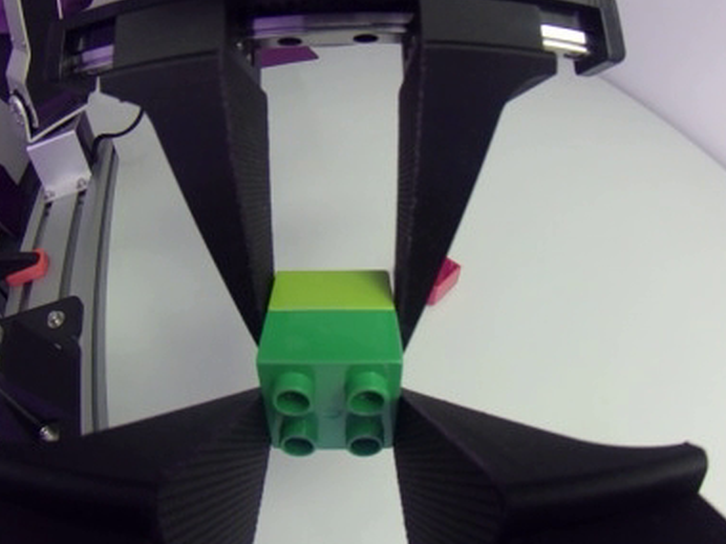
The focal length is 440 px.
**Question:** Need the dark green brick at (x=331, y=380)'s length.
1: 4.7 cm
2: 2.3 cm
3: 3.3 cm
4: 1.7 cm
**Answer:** 1

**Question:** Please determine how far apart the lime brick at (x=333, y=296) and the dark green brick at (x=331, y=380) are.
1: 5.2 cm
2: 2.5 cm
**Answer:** 2

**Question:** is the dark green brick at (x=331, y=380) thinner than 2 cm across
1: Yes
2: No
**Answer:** 2

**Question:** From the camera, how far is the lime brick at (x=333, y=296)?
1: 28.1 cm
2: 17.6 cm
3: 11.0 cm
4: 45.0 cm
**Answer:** 3

